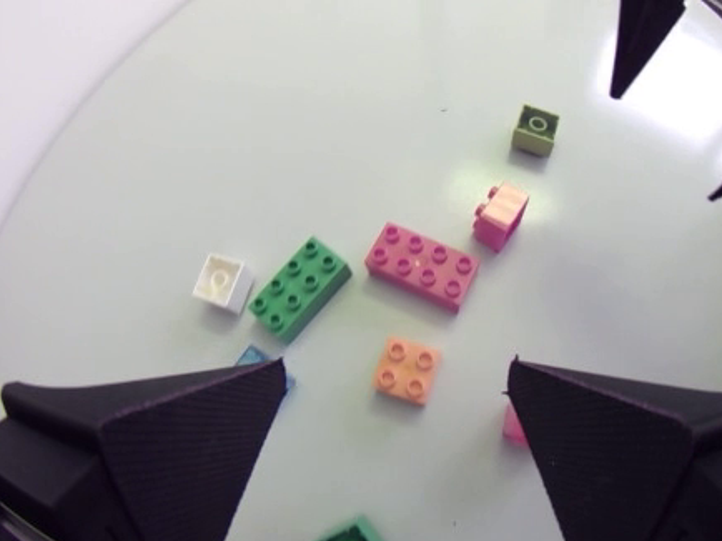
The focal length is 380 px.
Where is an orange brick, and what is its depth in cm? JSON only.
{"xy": [410, 370], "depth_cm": 20.1}
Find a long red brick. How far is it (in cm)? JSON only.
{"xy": [423, 265], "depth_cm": 22.3}
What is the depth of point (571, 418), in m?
0.077
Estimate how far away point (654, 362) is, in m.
0.200
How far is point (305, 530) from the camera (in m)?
0.188
